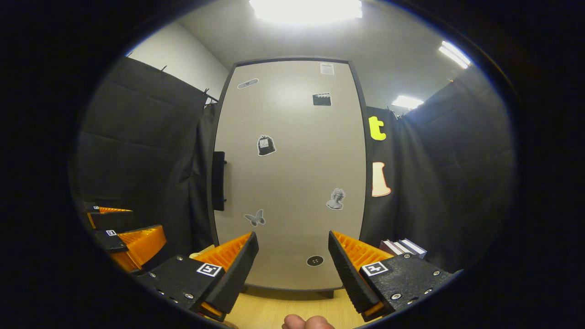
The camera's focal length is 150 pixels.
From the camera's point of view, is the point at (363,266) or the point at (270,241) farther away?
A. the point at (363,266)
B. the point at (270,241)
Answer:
B.
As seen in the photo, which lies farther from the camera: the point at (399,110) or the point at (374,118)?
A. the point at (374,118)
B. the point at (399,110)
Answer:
A.
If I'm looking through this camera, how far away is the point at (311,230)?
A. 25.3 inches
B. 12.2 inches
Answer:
B.
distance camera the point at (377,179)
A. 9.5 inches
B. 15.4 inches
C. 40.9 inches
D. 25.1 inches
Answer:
C.
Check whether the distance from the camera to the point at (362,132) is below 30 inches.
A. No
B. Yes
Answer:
B.
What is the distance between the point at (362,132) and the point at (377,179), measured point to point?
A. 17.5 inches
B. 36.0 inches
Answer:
B.
